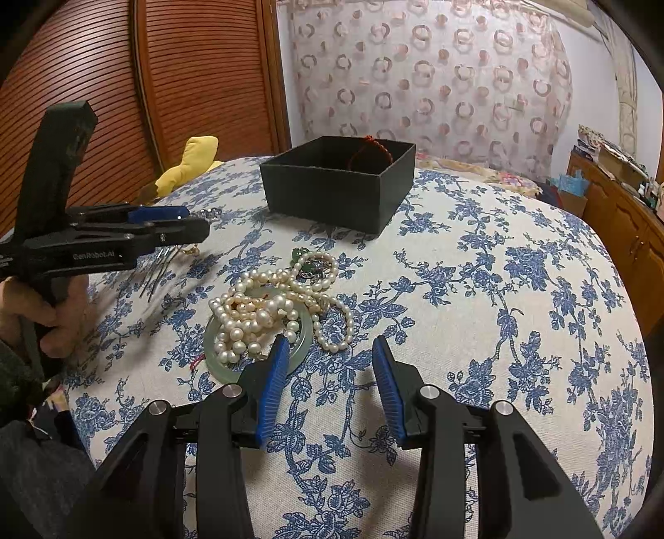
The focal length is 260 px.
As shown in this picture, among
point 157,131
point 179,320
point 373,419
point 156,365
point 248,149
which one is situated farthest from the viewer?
point 248,149

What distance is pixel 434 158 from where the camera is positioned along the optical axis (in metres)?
1.201

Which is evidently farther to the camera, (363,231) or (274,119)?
(274,119)

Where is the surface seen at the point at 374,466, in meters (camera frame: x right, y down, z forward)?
(0.021, 0.087, 0.095)

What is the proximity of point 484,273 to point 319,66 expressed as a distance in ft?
7.547

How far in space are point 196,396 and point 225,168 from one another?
0.437 meters

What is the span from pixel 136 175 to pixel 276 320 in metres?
0.924

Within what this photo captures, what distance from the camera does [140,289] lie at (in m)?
0.199

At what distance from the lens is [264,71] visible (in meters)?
0.975

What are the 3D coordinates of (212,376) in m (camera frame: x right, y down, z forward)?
(-0.071, 0.058, 0.135)

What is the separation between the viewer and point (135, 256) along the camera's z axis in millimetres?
112

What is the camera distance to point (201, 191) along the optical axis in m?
0.359

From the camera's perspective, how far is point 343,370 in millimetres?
135

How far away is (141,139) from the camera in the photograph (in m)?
0.624

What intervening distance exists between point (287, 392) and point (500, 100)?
218.7 centimetres

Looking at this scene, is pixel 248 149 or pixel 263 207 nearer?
pixel 263 207

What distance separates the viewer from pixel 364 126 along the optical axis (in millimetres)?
1867

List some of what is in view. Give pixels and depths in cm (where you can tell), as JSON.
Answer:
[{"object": "blue-flowered cloth", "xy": [477, 332], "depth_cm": 14.2}, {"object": "yellow plush toy", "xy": [191, 164], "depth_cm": 58.7}, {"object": "pale green jade ring", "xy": [213, 359]}]
